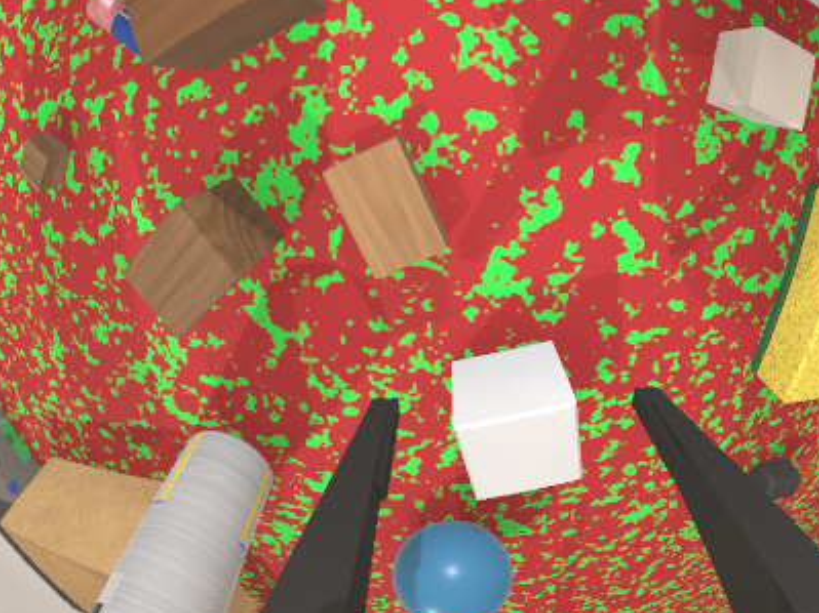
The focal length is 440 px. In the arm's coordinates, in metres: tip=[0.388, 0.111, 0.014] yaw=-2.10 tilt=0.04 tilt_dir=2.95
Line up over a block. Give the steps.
Block: pixel (516, 421)
Spot straight below the gripper: (503, 330)
Offset right in the image ≈ 0.001 m
Offset up in the image ≈ -0.011 m
Image right, in the arm's axes = (cos(yaw), sin(yaw)) = (cos(-2.10), sin(-2.10)) = (-0.505, -0.863)
Image up, in the arm's axes = (-sin(yaw), cos(yaw)) = (0.863, -0.505)
Move = offset right × image right + offset up × image up = 0.001 × (-0.505, -0.863) + (-0.011) × (0.863, -0.505) = (-0.010, 0.005) m
Target = tip + move = (0.388, 0.111) + (-0.010, 0.005) = (0.378, 0.116) m
Length of the move = √((-0.010)² + 0.005²) = 0.011 m
Lined up already (within 0.02 m)? 0.011 < 0.02, so yes
